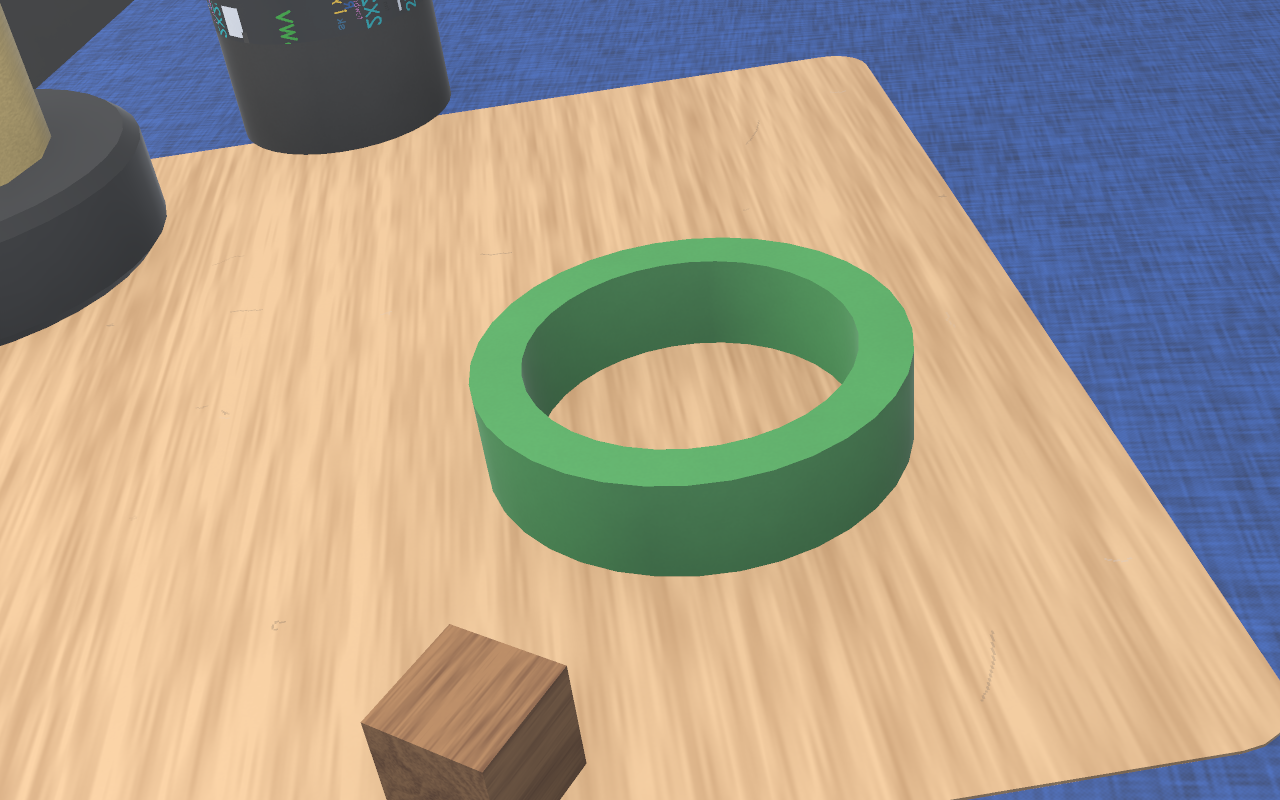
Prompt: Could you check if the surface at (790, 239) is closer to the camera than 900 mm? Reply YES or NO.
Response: YES

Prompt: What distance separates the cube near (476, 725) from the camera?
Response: About 227 mm

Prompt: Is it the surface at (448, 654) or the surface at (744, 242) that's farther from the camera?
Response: The surface at (744, 242)

